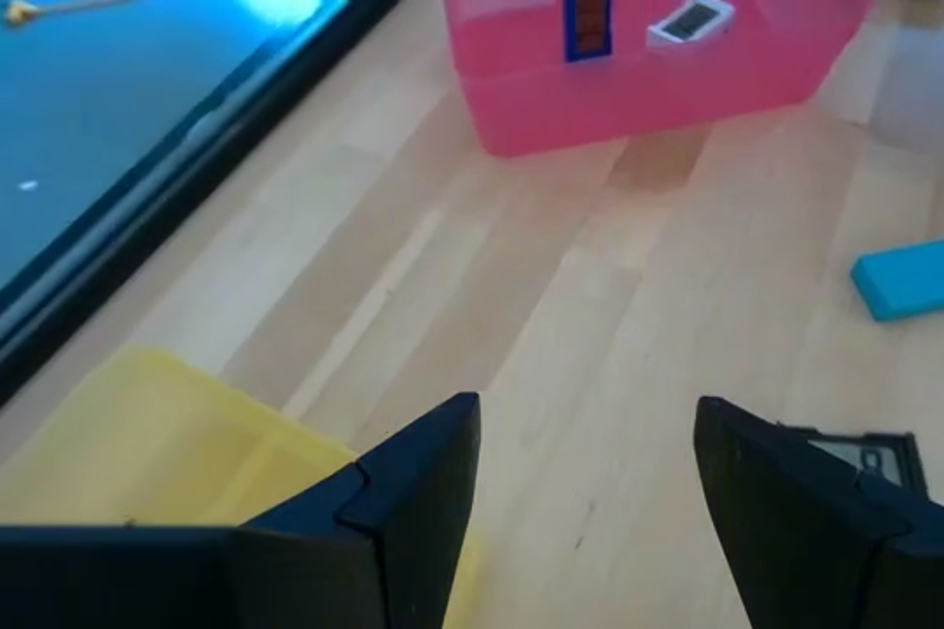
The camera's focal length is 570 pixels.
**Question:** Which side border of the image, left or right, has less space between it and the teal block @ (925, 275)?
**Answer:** right

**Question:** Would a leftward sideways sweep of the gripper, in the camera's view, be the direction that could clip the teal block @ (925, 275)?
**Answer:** no

